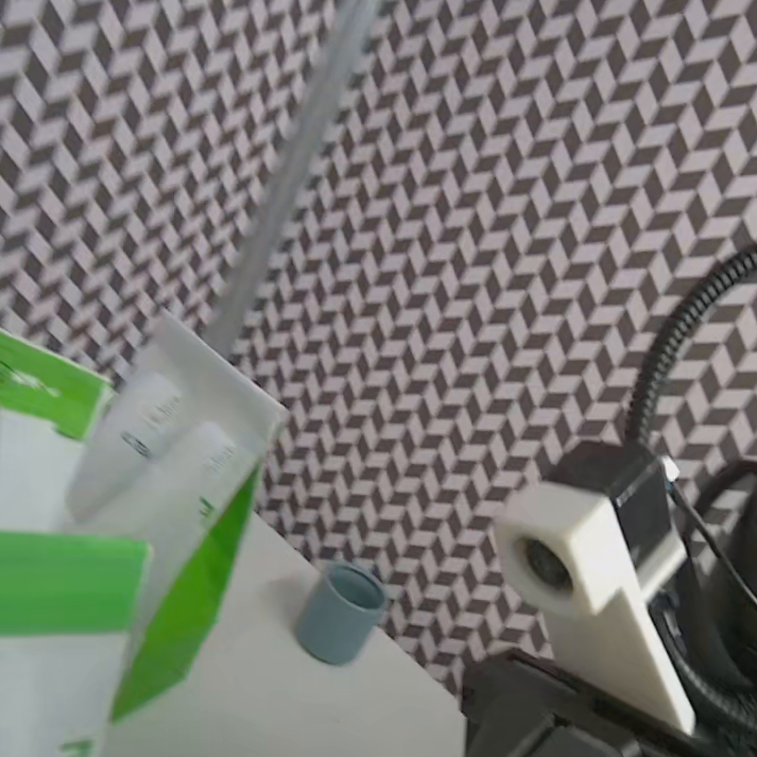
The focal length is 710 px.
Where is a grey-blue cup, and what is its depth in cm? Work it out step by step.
Pixel: (339, 618)
Edges: (317, 658), (366, 568)
Apparent size = sqrt((366 - 317)^2 + (658 - 568)^2) = 102 px
Real size ≈ 9.8 cm
Depth = focal length * real size / apparent size = 710 * 9.8 / 102 = 68.2 cm
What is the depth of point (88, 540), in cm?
26.0
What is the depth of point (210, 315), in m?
0.926
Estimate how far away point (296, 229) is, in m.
0.882
